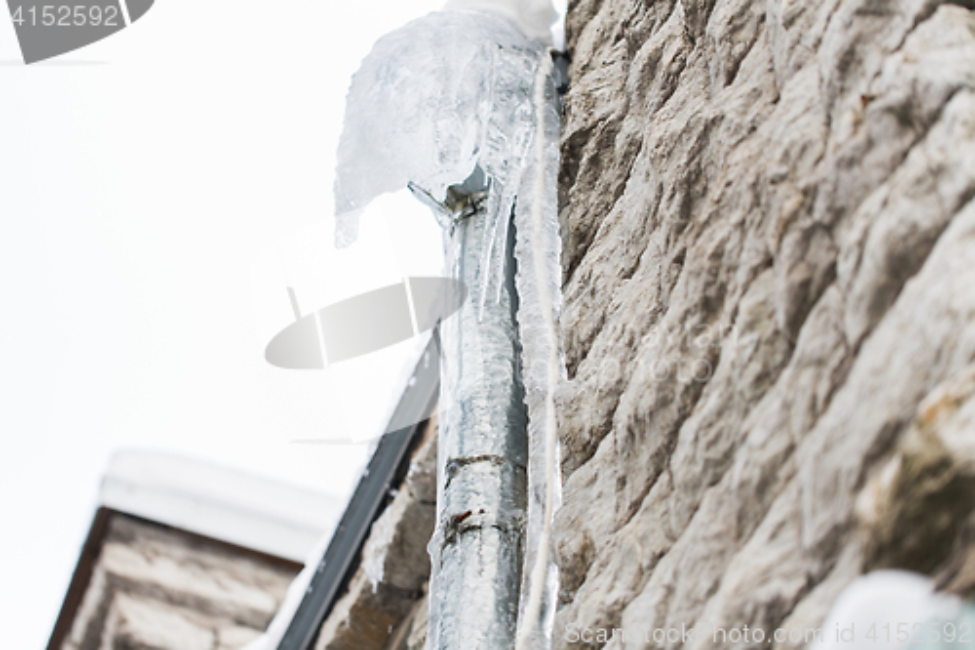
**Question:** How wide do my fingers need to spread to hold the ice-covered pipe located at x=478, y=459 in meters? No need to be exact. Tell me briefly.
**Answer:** Around 0.1 metres, I'd say.

